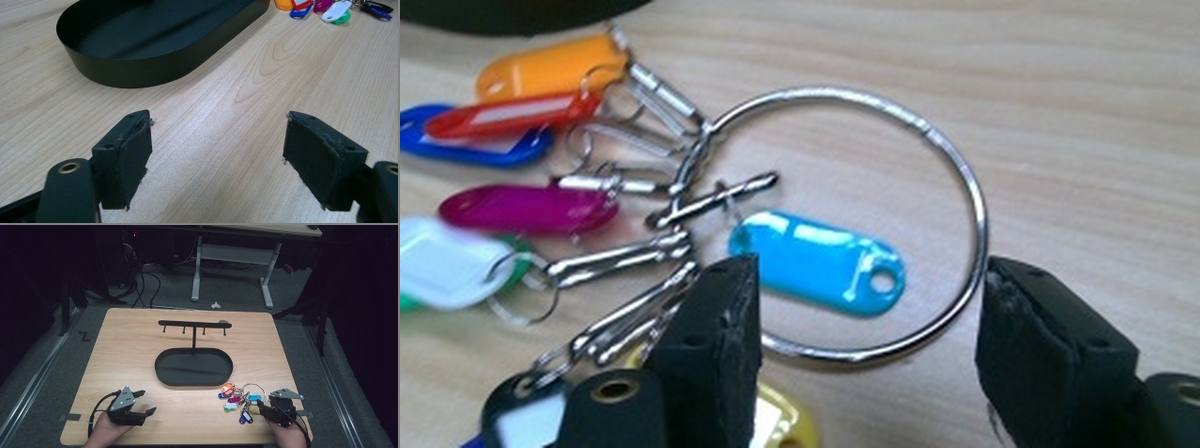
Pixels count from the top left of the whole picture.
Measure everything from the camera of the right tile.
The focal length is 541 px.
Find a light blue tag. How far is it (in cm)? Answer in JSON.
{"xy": [819, 263], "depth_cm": 14.2}
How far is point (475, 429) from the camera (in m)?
0.126
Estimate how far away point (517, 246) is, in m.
0.138
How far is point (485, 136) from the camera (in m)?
0.154
